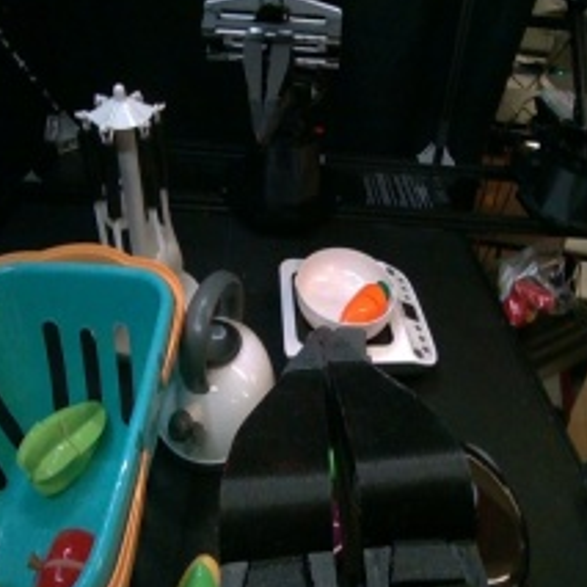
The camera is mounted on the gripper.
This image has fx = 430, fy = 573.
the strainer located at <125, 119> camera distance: 419 millimeters.
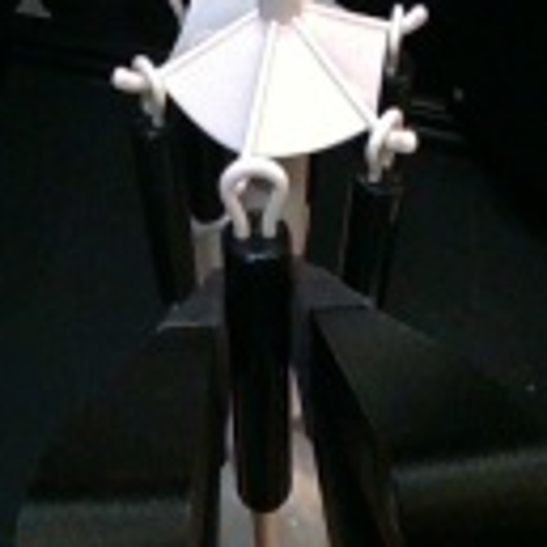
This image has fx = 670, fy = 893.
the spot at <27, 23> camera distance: 504 millimeters.
